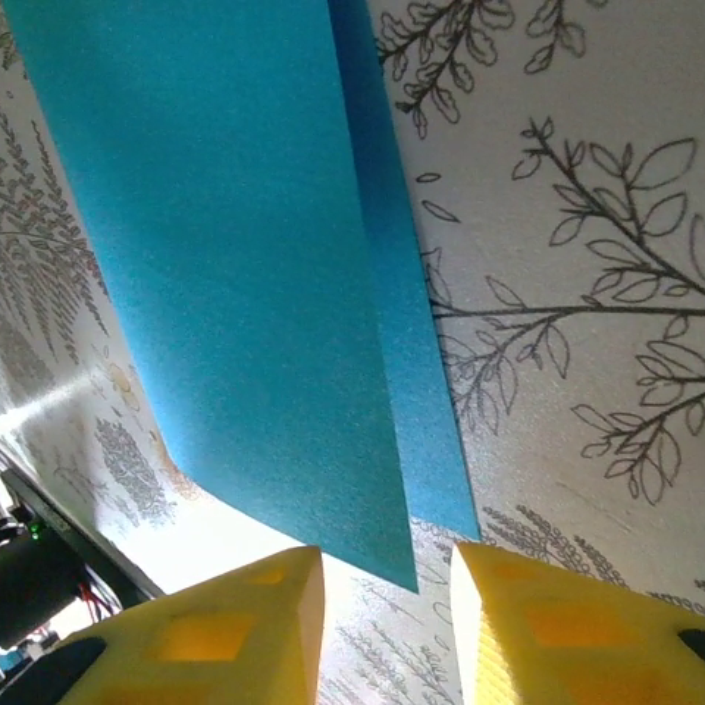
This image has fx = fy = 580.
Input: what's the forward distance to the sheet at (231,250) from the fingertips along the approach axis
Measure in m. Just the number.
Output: 0.034
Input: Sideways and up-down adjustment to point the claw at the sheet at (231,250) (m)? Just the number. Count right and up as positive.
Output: (-0.029, 0.044)
